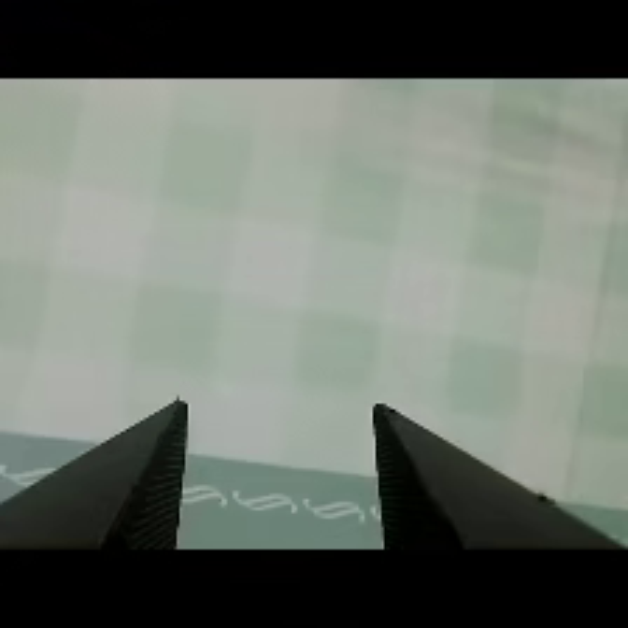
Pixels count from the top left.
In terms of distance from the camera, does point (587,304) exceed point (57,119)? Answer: yes
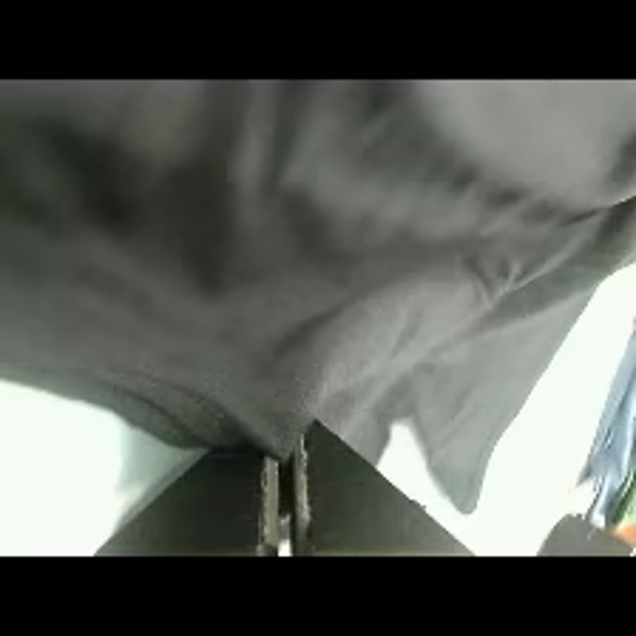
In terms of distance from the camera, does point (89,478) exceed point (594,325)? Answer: no
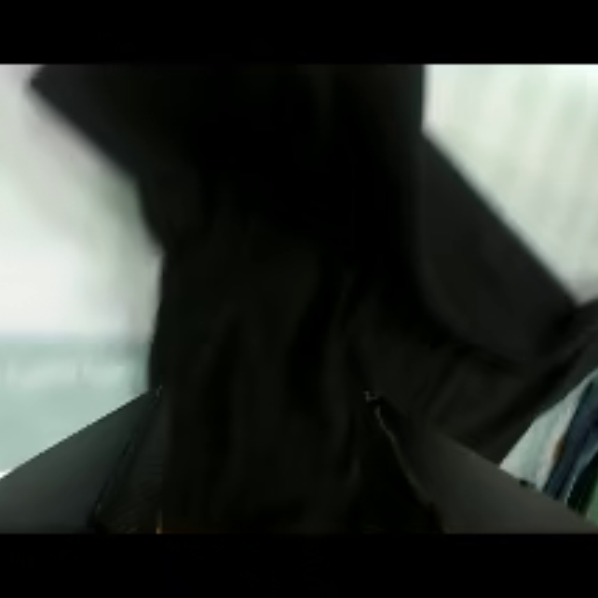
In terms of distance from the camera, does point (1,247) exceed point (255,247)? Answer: no
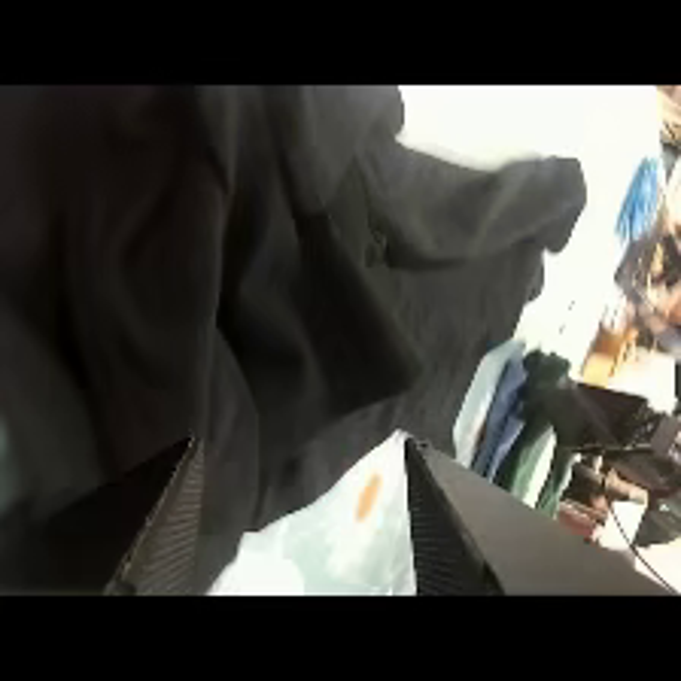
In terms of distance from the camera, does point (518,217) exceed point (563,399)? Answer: no
